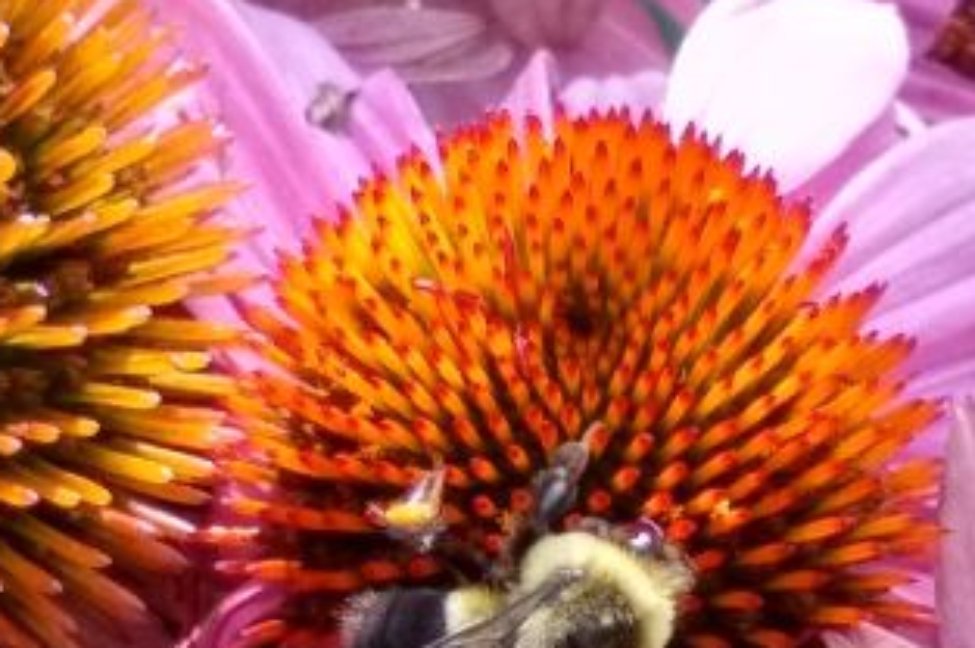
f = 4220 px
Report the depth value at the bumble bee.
172 millimeters
